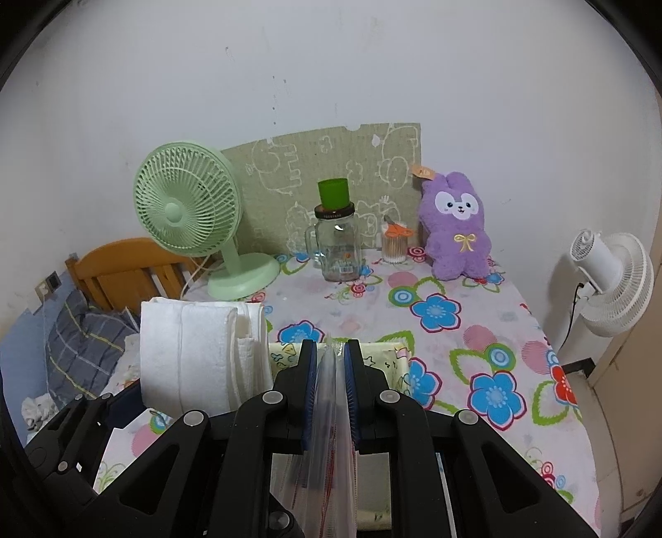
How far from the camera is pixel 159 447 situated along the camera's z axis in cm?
4.7

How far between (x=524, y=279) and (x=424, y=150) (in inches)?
18.23

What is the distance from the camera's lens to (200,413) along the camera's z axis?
0.065m

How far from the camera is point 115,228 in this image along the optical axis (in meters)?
0.638

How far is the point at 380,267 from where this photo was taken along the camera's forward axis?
0.515 m

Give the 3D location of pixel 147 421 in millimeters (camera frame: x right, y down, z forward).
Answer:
(-260, 197, 257)

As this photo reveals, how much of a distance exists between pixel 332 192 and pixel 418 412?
0.392 meters

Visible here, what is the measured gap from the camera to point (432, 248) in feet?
1.466

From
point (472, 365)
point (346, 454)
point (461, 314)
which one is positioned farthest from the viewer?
point (461, 314)

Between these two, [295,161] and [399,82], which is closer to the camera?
[399,82]

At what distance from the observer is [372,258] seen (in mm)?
550

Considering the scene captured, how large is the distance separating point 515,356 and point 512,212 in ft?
1.295

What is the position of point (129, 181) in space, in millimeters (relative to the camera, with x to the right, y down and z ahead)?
(-601, -306, 546)

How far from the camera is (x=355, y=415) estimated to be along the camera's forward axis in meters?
0.072

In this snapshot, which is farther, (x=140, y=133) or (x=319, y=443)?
(x=140, y=133)

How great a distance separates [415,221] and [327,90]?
348 mm

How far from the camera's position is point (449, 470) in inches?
2.09
